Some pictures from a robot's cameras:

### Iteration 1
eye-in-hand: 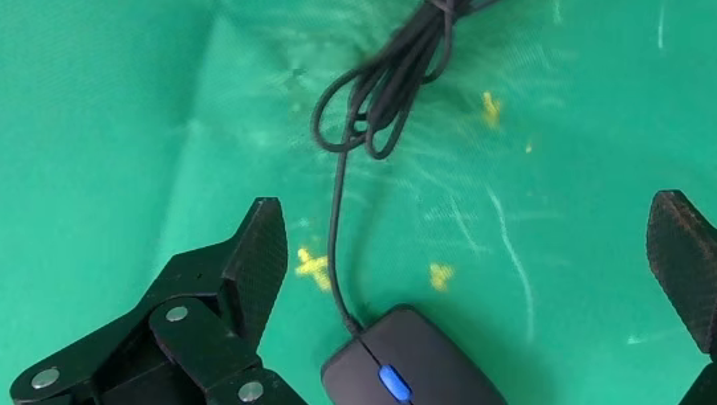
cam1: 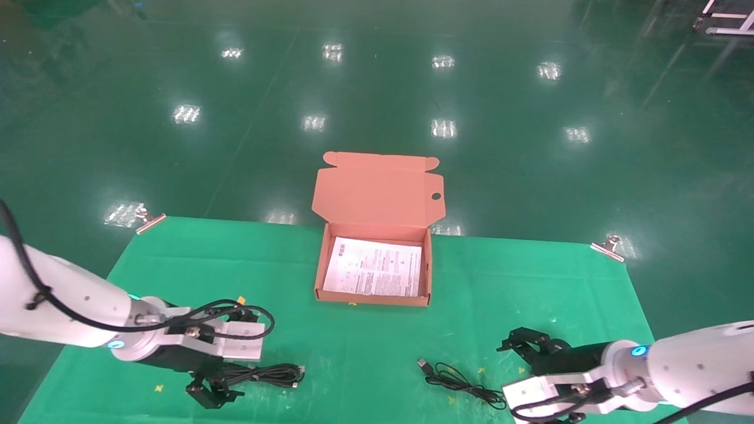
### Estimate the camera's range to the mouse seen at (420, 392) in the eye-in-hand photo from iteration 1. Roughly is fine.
~0.25 m


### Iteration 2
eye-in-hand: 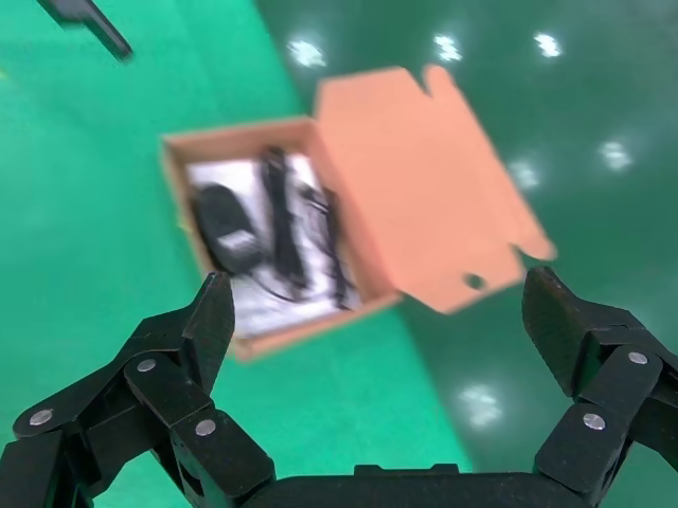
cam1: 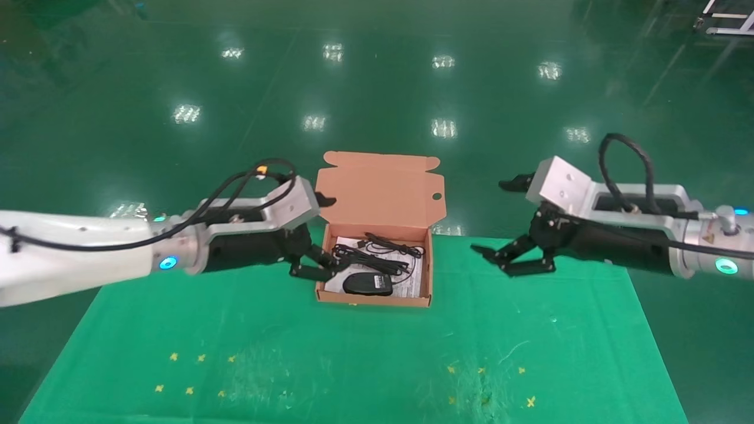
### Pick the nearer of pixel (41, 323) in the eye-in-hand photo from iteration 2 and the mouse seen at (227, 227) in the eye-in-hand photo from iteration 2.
pixel (41, 323) in the eye-in-hand photo from iteration 2

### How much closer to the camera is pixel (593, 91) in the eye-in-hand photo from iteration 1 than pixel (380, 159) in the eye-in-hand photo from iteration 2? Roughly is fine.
0.30 m

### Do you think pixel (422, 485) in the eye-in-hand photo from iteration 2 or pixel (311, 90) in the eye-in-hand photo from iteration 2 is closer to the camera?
pixel (422, 485) in the eye-in-hand photo from iteration 2

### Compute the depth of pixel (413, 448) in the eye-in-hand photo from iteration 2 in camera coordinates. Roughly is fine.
~0.48 m

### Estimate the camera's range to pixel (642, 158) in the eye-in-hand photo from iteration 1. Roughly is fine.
~0.26 m

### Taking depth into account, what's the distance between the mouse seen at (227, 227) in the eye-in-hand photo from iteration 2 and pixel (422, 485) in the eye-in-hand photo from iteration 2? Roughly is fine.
~0.45 m

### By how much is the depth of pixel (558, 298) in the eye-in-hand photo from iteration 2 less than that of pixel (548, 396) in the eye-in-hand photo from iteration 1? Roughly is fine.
0.16 m

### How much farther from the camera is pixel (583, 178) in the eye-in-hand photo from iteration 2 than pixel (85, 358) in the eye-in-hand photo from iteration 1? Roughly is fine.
0.57 m

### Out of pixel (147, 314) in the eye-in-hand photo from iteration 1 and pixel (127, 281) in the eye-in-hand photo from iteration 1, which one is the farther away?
pixel (127, 281) in the eye-in-hand photo from iteration 1

